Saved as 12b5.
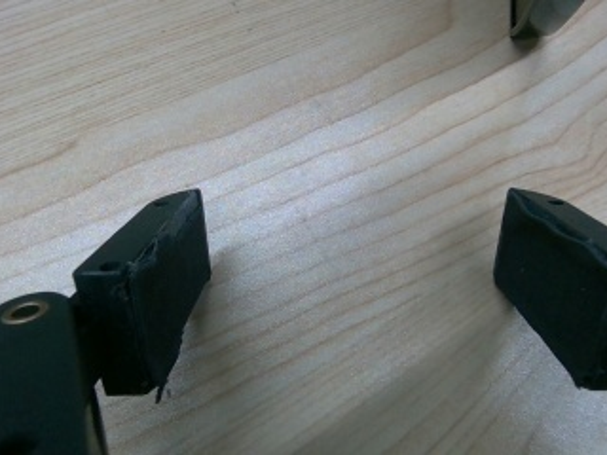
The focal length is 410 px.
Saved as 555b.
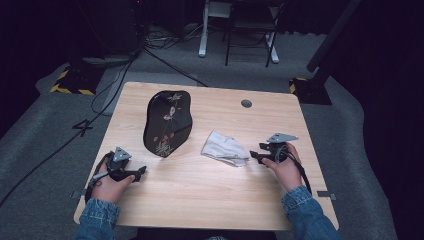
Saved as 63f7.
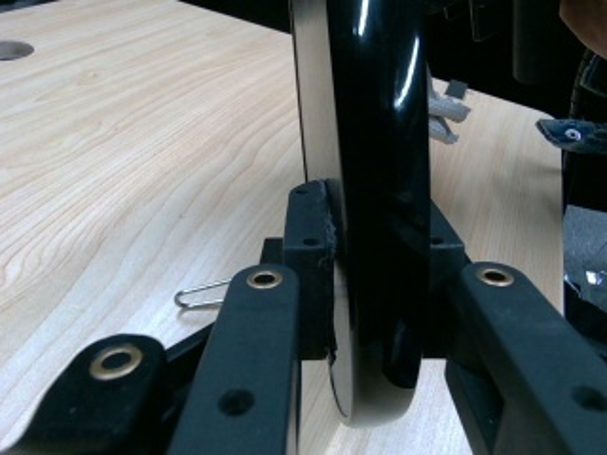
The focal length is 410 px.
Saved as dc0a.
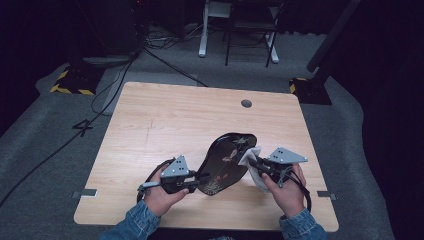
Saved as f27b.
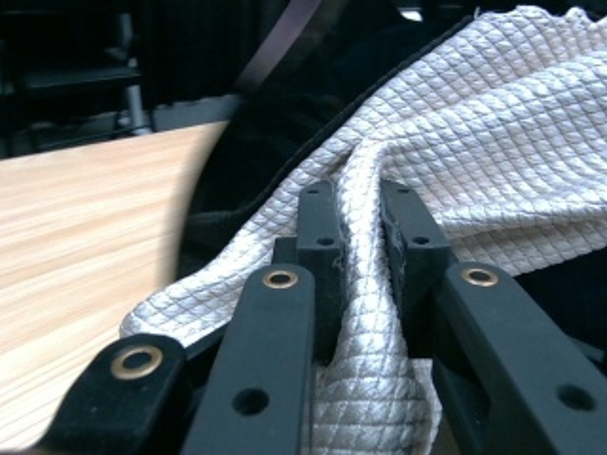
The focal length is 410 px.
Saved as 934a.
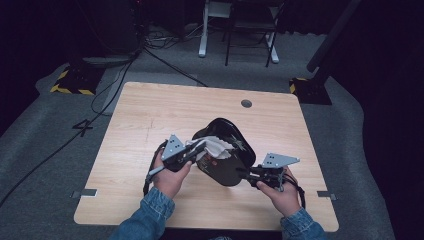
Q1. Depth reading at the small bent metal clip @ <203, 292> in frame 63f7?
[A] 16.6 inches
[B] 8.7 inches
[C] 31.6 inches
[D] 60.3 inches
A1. [B]

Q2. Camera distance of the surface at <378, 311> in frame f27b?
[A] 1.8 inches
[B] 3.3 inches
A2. [B]

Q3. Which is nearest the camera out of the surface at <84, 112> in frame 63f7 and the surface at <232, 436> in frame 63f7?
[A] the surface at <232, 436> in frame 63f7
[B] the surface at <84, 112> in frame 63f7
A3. [A]

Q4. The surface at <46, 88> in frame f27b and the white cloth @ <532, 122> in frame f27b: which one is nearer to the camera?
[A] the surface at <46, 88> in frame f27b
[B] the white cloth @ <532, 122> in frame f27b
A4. [B]

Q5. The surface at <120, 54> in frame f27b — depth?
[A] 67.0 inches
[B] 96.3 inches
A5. [A]

